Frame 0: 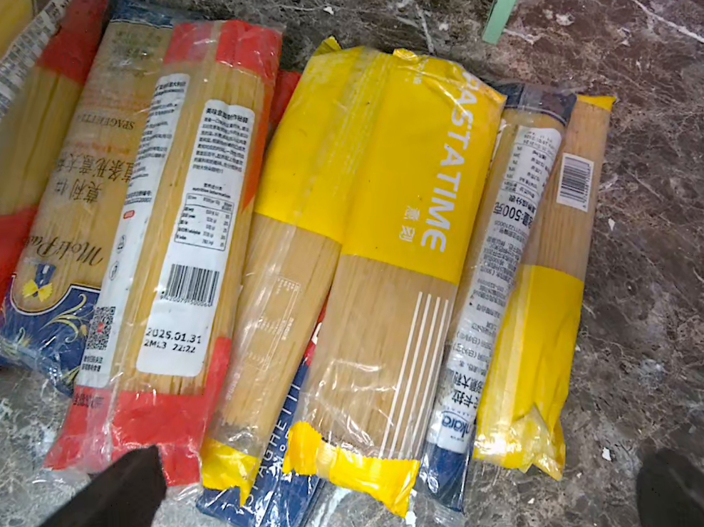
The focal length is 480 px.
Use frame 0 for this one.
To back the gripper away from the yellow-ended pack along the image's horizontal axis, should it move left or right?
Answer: left
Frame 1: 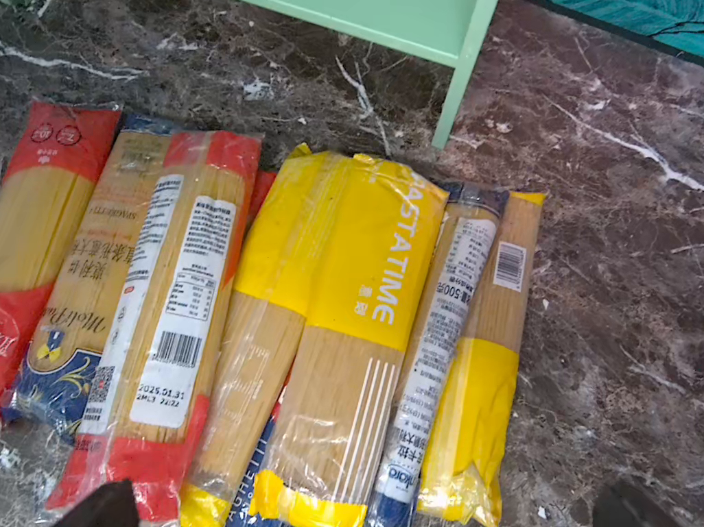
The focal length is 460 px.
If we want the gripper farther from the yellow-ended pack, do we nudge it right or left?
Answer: left
